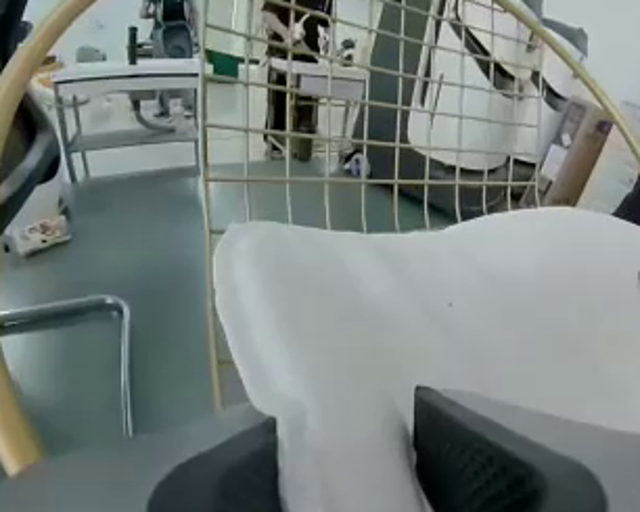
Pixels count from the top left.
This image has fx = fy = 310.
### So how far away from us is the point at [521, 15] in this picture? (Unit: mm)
265

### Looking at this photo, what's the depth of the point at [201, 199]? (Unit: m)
1.312

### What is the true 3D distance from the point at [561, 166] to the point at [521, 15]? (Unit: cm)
145.2

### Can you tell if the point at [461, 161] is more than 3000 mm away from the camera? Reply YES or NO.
NO

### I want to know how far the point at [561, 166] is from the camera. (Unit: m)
1.299

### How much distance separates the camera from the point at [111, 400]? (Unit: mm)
572

